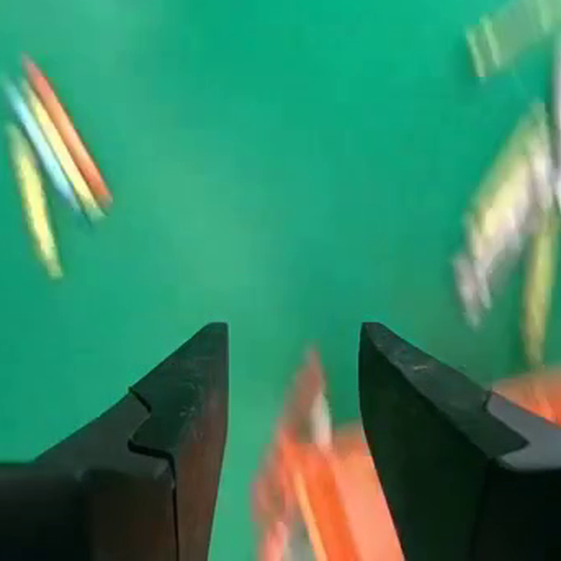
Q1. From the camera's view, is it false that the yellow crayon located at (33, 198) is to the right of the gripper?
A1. yes

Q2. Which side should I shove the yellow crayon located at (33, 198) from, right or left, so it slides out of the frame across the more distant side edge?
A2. left

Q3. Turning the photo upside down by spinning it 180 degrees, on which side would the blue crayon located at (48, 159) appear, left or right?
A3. right

